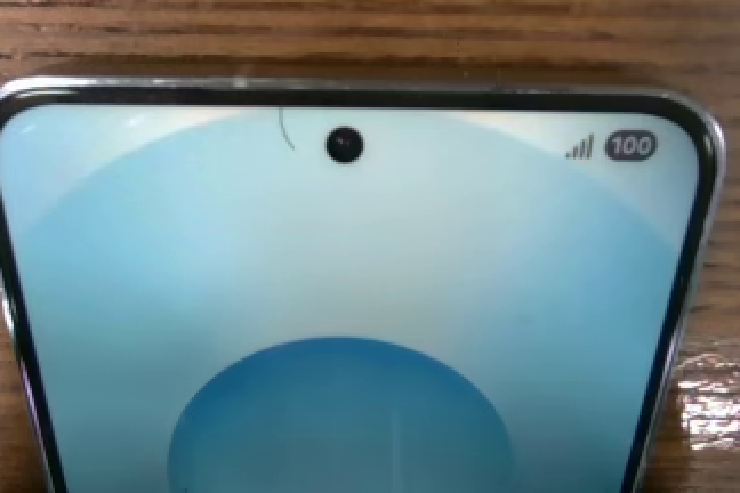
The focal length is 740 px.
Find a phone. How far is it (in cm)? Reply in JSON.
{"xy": [346, 277], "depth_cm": 7.6}
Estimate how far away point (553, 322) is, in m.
0.08
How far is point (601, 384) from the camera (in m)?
0.08
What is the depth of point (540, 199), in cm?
7.2
